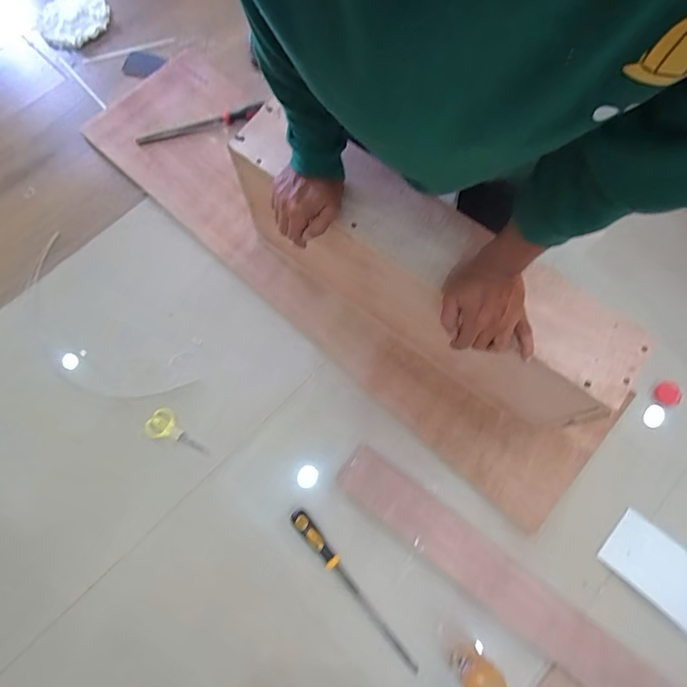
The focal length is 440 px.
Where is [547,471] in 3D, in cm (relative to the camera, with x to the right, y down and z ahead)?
(35.3, 22.3, 76.3)

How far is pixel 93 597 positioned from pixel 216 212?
0.727 meters

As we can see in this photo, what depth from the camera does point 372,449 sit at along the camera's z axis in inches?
30.71

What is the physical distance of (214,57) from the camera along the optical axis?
1.051m

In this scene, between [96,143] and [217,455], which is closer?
[217,455]

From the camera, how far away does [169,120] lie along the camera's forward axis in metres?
0.986

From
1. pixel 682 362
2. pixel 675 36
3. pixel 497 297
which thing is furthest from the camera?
pixel 682 362

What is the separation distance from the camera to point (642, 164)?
0.967 ft

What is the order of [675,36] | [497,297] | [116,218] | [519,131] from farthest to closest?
[116,218] > [497,297] > [519,131] > [675,36]

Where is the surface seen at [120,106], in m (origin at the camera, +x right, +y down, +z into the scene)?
(-0.507, -0.539, 1.005)

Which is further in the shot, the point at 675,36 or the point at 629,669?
the point at 629,669

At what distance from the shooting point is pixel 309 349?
2.796 feet

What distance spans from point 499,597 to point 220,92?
3.773ft

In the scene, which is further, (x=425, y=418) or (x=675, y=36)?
(x=425, y=418)

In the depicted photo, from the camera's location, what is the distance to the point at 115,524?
761 millimetres

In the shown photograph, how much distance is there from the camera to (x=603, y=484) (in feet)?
2.536

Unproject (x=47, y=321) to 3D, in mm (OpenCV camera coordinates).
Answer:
(-593, -43, 883)

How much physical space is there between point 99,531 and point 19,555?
0.126 meters

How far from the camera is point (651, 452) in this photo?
0.788m

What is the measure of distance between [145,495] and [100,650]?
23.9 centimetres

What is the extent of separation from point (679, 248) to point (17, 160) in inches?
55.58

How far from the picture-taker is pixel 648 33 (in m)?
0.208

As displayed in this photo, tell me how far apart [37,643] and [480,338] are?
823 millimetres
